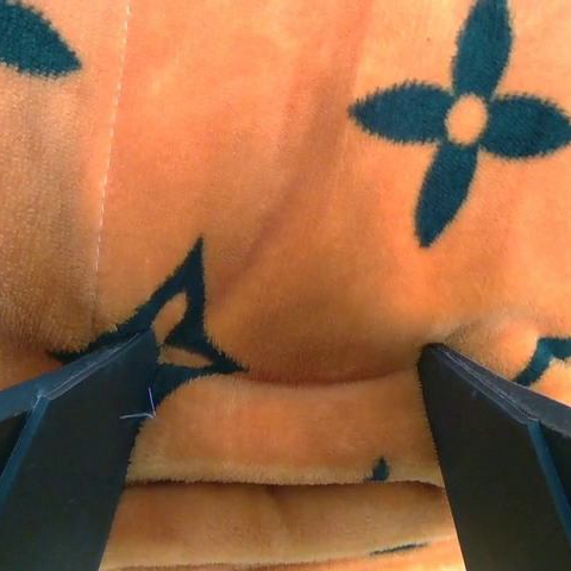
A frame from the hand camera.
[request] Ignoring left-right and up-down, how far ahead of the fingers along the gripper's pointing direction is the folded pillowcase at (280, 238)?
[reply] around 0.8 cm
